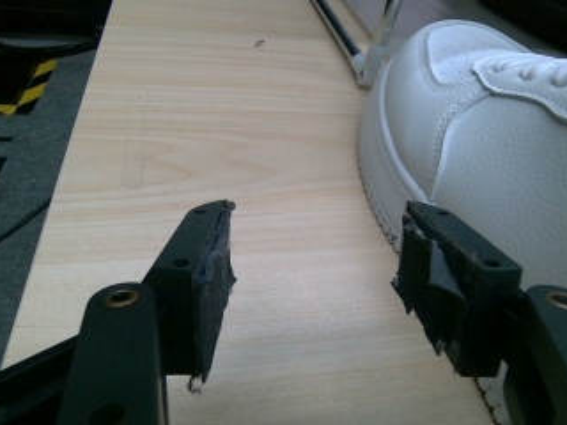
How far away does the spot at pixel (316,347) sit from the point where this was shot? Answer in centimeters.
About 13.5cm
Find the distance between the spot at pixel (438,262) and the spot at pixel (472,32). Answer in centimeters.
About 17.6cm
Camera distance of the spot at pixel (310,314)? Answer in centimeters.
About 14.3cm
Depth-wise, which is further back, the spot at pixel (468,177) or the spot at pixel (438,262)?
The spot at pixel (468,177)
